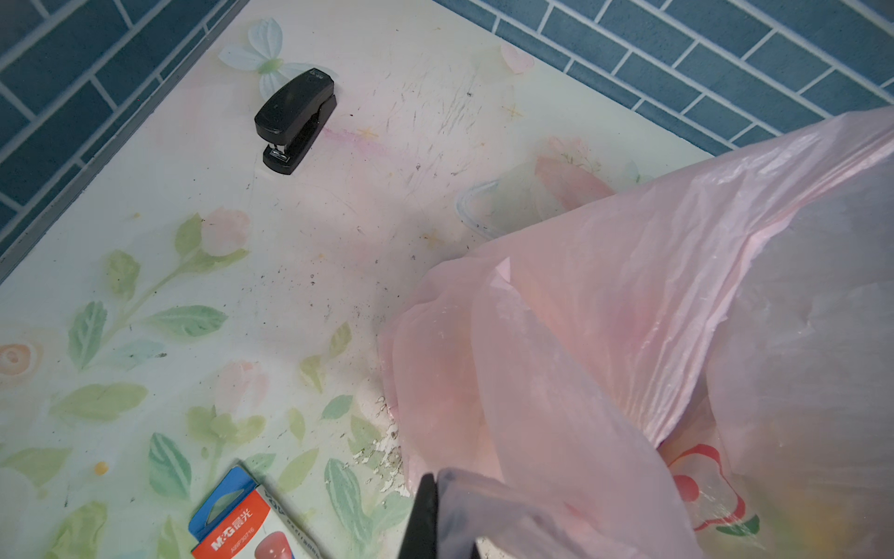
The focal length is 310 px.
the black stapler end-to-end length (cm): 10.6
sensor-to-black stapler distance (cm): 29.0
